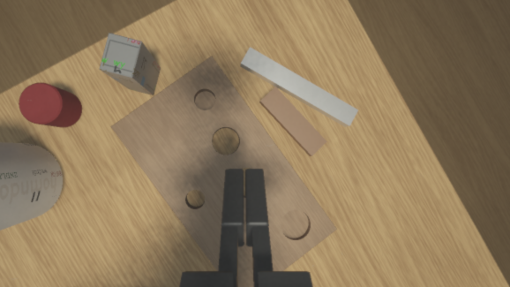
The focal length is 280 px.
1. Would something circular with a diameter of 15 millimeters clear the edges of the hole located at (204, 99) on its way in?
yes
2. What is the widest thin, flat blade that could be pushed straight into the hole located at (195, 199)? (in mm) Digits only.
19
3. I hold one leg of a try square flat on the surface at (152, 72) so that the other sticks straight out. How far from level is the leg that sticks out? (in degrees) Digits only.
0
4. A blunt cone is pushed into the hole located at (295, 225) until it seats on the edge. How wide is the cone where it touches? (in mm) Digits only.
30
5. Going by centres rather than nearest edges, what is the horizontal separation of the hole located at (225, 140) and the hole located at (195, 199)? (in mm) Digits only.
65
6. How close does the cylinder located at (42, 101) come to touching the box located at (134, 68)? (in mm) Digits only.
49
